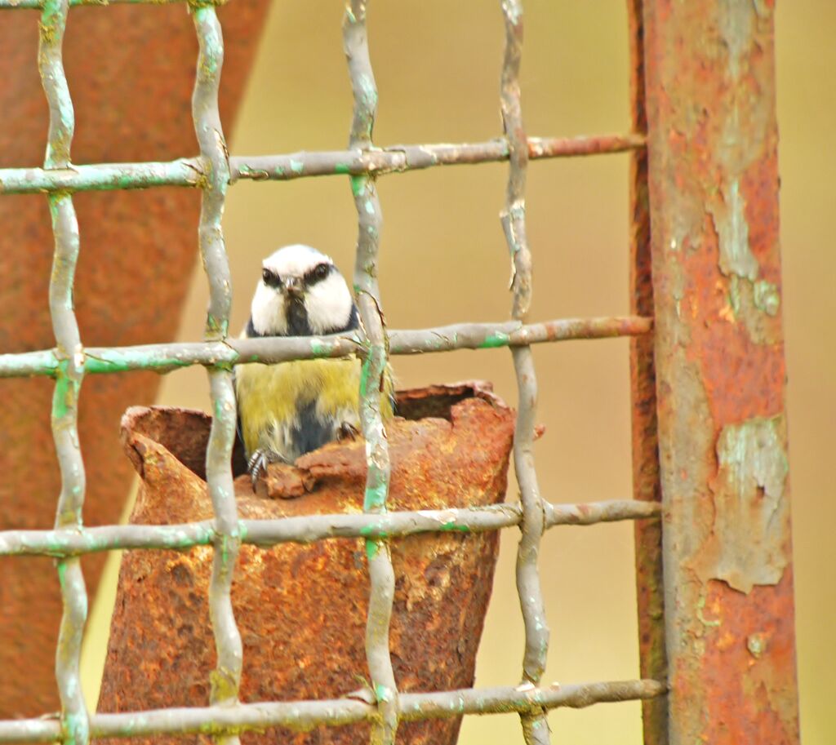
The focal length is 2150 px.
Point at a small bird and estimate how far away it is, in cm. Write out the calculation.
Position in the image: (300, 384)
Edges: (291, 461), (309, 246)
Apparent size = √((309 - 291)² + (461 - 246)²) = 216 px
Actual size ≈ 6.8 cm
Distance from the camera = focal length · actual size / apparent size = 2150 · 6.8 / 216 = 67.7 cm
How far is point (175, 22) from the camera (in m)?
0.60
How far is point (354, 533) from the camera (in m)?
0.48
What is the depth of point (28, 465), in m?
0.61
